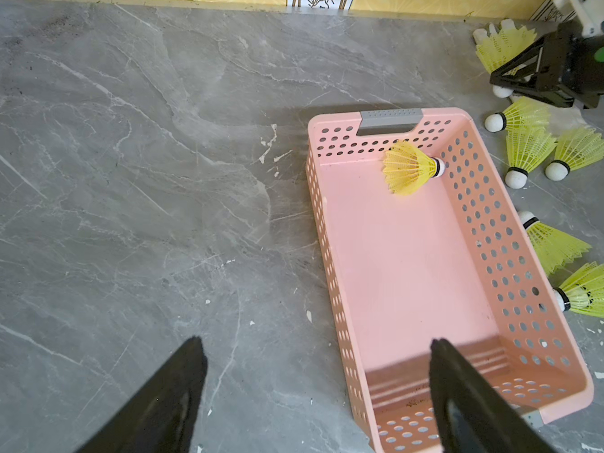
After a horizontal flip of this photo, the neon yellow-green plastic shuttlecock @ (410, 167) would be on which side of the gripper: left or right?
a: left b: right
a
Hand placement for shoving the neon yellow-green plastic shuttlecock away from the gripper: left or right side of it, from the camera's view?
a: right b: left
b
